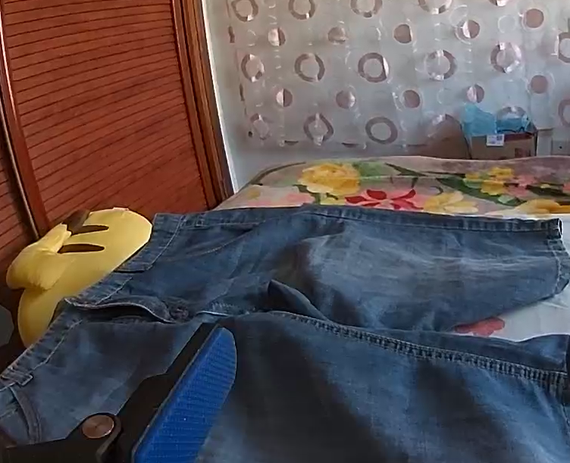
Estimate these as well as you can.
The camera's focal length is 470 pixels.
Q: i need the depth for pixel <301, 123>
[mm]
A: 2328 millimetres
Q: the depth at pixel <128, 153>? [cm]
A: 124.8 centimetres
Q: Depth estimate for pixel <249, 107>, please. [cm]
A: 241.4 centimetres
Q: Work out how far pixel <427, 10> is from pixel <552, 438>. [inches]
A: 81.5 inches
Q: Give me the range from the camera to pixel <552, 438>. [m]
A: 0.170 metres
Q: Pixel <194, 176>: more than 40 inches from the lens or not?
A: yes
